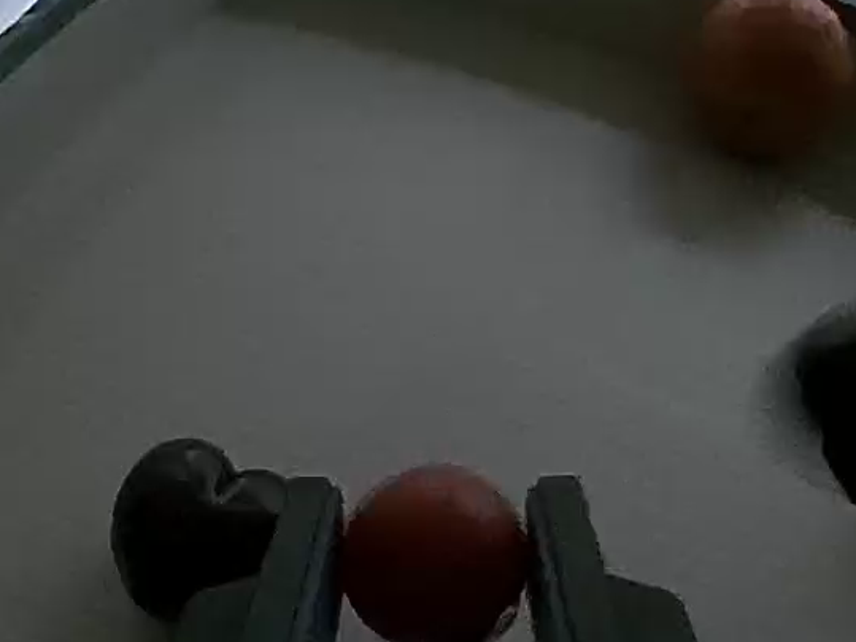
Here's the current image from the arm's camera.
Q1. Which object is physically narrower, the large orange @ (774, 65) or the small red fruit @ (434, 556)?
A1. The small red fruit

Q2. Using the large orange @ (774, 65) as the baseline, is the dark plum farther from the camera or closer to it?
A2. Closer

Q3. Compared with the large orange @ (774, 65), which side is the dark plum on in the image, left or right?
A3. Left

